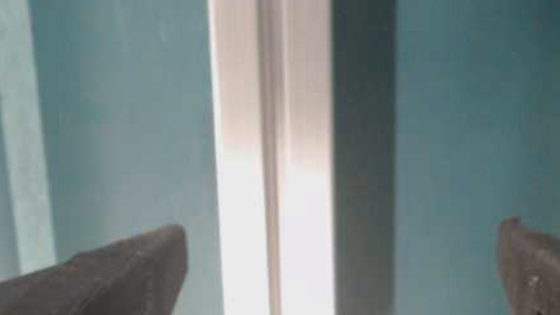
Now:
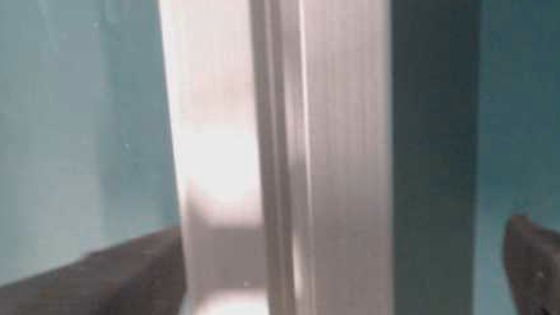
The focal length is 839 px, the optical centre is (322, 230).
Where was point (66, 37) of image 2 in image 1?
[133, 49]
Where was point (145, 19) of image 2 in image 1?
[185, 39]
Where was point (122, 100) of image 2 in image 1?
[168, 91]
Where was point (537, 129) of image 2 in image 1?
[434, 116]
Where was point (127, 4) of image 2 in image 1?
[174, 29]
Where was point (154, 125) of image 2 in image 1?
[188, 108]
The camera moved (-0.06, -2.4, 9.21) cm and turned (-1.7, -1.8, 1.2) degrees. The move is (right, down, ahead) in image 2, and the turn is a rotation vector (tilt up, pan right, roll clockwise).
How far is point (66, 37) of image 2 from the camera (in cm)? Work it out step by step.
Same point in image 1: (133, 49)
Lens distortion: small
Corrected for the turn = (133, 49) rotated by (1.7, 1.8, -1.2) degrees = (155, 28)
Shift in x = 155 - 66 = 89 px
Pixels from centre = 155 - 322 = -167 px
Depth = (focal length * move right - pixels from centre * move ahead) / shift = (839 * (-0.06) - (-167) * 9.21) / 89 = (-50.34 - (-1538.07)) / 89 = 1487.73 / 89 = 16.7 cm
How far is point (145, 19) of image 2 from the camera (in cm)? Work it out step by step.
Same point in image 1: (185, 39)
Lens distortion: small
Corrected for the turn = (185, 39) rotated by (1.7, 1.8, -1.2) degrees = (207, 16)
Shift in x = 207 - 145 = 62 px
Pixels from centre = 207 - 322 = -115 px
Depth = (focal length * move right - pixels from centre * move ahead) / shift = (839 * (-0.06) - (-115) * 9.21) / 62 = (-50.34 - (-1059.15)) / 62 = 1008.81 / 62 = 16.3 cm
